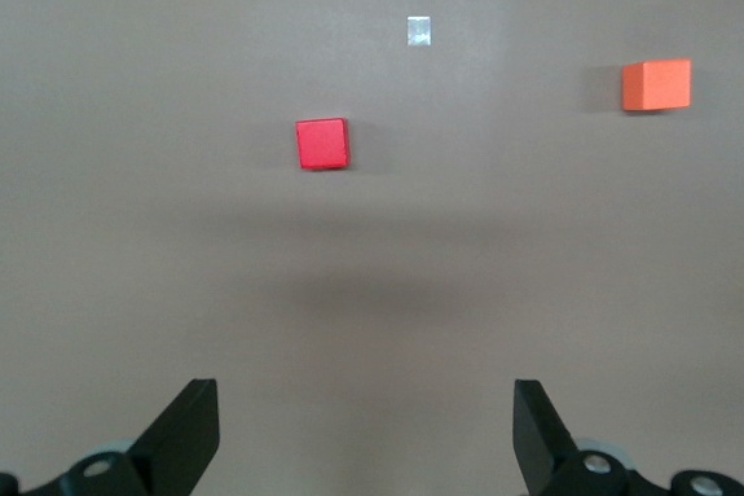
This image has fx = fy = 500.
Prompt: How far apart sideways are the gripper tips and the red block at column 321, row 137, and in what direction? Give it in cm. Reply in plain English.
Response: It's 6.8 cm left.

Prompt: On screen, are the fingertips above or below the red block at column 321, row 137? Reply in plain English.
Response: The fingertips appear below the red block at column 321, row 137 in the image.

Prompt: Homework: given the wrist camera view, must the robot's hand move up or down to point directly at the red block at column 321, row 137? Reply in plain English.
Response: The answer is up.

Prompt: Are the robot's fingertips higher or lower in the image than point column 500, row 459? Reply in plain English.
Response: The robot's fingertips are higher in the image.

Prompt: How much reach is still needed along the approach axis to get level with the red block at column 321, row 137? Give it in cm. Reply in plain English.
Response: Estimated 35.1 cm.

